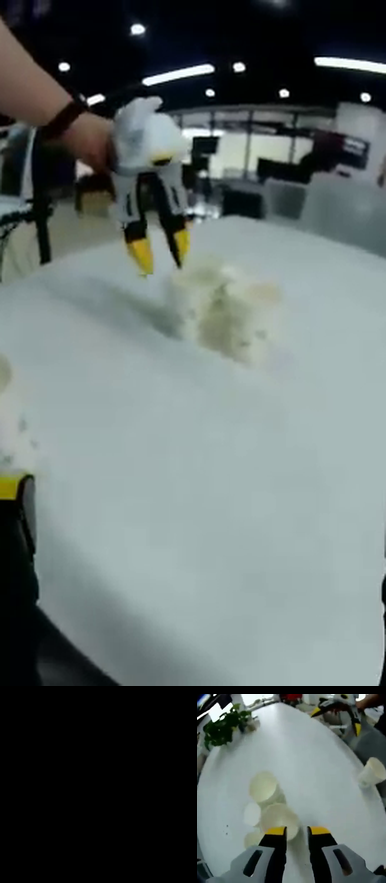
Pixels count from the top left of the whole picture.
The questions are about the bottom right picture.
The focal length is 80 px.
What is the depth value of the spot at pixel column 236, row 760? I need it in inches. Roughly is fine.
Approximately 14 inches

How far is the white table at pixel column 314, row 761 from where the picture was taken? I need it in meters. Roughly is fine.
Approximately 0.27 meters

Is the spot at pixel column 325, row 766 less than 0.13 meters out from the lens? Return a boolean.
False

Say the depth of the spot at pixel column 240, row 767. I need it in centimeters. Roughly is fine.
Approximately 33 centimeters

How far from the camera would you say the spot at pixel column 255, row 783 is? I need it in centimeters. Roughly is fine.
Approximately 18 centimeters

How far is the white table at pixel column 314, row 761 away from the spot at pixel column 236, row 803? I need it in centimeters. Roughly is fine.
Approximately 33 centimeters

